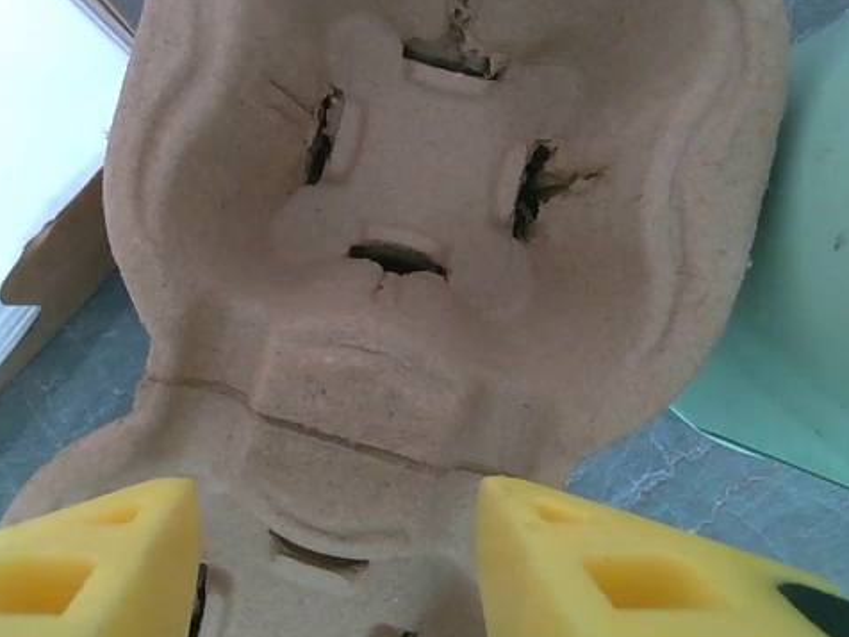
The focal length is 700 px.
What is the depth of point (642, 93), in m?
0.123
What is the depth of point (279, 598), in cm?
14.8
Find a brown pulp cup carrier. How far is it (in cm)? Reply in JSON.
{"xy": [452, 109], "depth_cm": 15.0}
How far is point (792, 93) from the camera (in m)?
0.115
